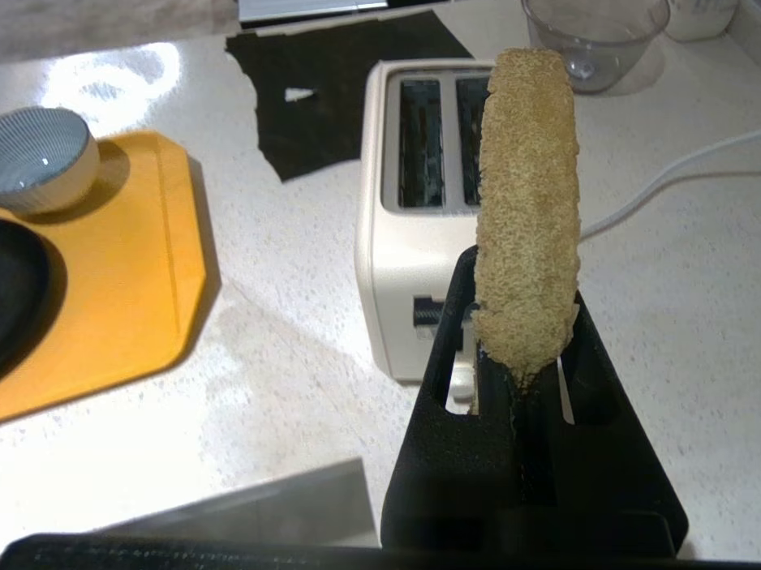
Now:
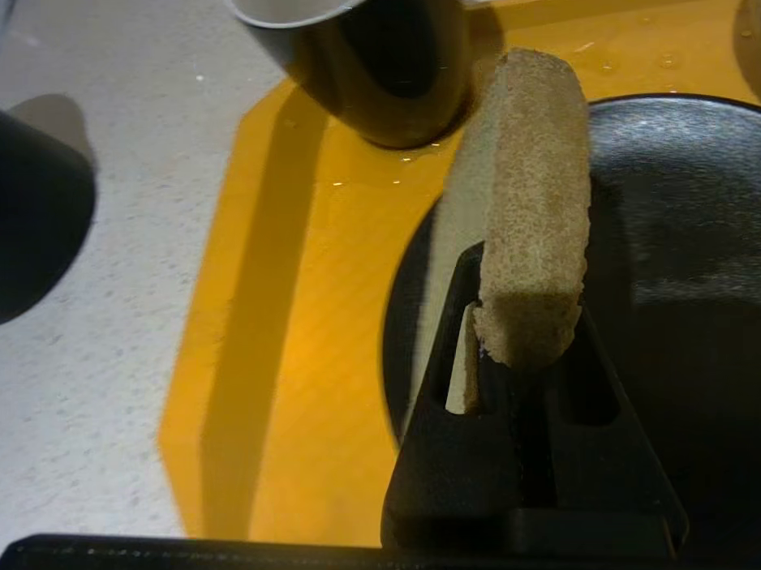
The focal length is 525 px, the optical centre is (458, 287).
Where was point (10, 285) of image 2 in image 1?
out of view
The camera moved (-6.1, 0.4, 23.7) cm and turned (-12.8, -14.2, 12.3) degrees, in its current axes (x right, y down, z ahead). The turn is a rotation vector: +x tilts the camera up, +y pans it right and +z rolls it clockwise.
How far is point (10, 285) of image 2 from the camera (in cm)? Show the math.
Match in image 1: out of view, so can't triangulate
Depth by eye ~ 29.3 cm
